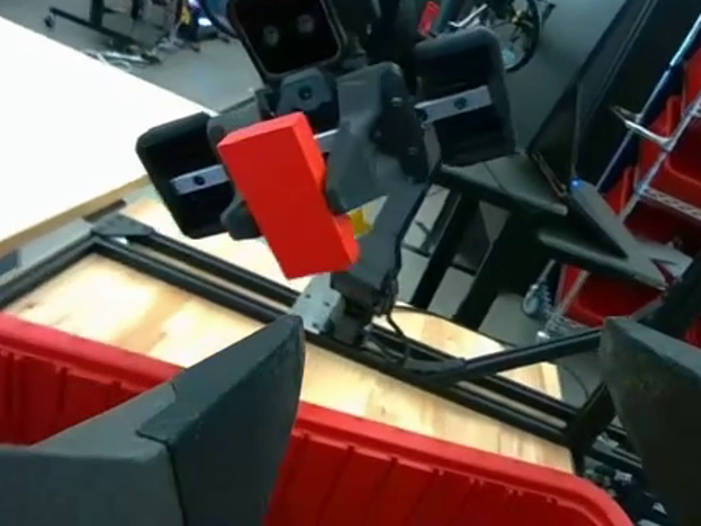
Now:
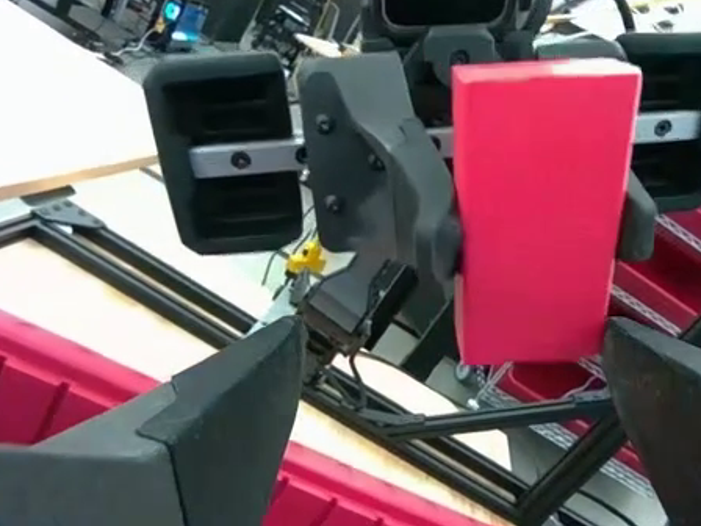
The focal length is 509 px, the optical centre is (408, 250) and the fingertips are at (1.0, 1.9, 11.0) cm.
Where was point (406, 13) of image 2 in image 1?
[275, 65]
